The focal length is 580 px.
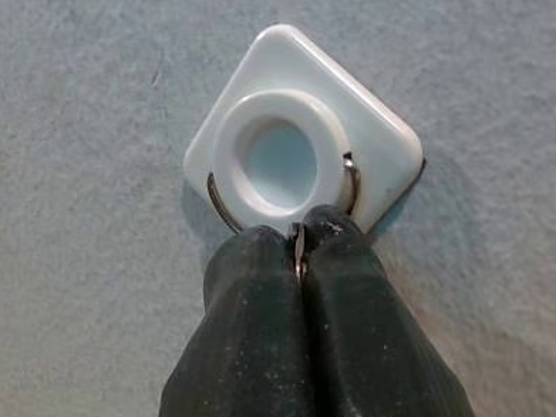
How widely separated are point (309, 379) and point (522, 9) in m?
0.072

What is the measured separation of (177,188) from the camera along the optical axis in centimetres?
14.5

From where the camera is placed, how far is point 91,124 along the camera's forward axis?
0.522 feet

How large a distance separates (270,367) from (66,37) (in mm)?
126

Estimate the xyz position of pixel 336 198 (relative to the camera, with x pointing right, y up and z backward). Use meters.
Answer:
(0.011, 0.002, -0.113)

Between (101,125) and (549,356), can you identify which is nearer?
(549,356)

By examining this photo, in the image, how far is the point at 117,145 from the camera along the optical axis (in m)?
0.155

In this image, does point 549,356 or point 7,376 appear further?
point 7,376

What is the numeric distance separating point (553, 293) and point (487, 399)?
0.084 feet

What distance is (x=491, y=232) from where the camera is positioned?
106 mm

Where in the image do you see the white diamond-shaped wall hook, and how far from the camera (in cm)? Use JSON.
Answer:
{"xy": [303, 148], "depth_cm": 11.9}

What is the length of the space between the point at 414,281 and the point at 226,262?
4.0cm

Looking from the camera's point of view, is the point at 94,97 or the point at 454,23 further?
the point at 94,97

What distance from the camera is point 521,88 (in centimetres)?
9.8

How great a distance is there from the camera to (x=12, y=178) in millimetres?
186

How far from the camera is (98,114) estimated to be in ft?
0.512

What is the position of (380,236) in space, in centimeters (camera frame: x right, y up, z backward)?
(2.0, -0.6, -11.6)

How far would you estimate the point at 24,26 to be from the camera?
162mm
